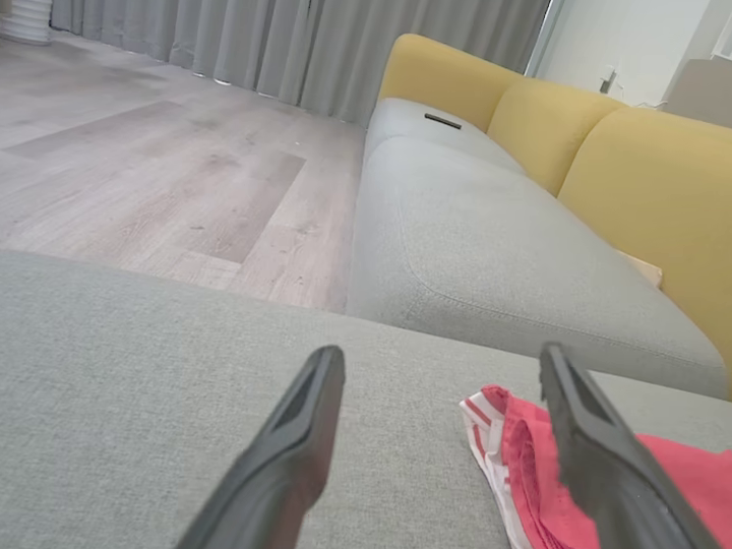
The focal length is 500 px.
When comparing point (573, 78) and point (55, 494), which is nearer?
point (55, 494)

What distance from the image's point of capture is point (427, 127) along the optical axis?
1.79 m

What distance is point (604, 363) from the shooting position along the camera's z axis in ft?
2.09

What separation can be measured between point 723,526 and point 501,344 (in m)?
0.39

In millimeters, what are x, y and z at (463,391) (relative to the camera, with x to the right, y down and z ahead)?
(70, 86, 352)

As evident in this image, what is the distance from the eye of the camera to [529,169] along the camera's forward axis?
1.91m

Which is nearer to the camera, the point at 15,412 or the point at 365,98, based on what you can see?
the point at 15,412

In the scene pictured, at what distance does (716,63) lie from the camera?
4.878 ft

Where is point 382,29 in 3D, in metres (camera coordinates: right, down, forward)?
(0.121, -1.625, 3.448)

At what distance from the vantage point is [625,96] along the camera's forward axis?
1.98 meters

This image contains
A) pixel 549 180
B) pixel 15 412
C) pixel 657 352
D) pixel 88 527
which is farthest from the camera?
pixel 549 180

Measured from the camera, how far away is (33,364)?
28.5 centimetres

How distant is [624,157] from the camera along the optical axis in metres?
1.29

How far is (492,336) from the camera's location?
61.6 centimetres

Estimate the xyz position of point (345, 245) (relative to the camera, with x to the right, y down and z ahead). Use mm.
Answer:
(-60, -87, 1572)

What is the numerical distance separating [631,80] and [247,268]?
1736 millimetres

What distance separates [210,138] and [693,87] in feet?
6.09

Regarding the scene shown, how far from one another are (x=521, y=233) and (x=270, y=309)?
0.56 m

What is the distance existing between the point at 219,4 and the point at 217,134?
5.243 feet

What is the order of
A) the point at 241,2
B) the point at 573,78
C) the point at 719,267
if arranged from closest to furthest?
the point at 719,267 < the point at 573,78 < the point at 241,2

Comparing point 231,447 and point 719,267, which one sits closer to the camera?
point 231,447

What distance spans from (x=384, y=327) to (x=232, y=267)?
0.88 m

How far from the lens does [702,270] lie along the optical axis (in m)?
0.87
